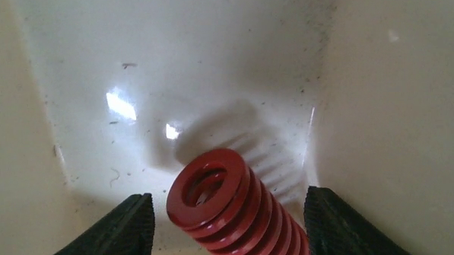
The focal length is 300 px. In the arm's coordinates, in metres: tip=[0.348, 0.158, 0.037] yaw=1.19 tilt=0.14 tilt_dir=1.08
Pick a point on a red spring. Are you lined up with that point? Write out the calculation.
Red spring: at (220, 202)
Where the gripper would land: (225, 205)
Gap right in the image ≈ -0.002 m
Gap up in the image ≈ 0.009 m
Image right, in the arm's axes = (cos(yaw), sin(yaw)) = (cos(1.19), sin(1.19)) = (0.372, 0.928)
Image up, in the arm's axes = (-sin(yaw), cos(yaw)) = (-0.928, 0.372)
Move = gap right × image right + gap up × image up = -0.002 × (0.372, 0.928) + 0.009 × (-0.928, 0.372) = (-0.009, 0.001) m
Goal = tip + move = (0.348, 0.158) + (-0.009, 0.001) = (0.339, 0.159) m
Length of the move = √((-0.009)² + 0.001²) = 0.009 m
Lined up (within 0.02 m)? 0.009 < 0.02, so yes
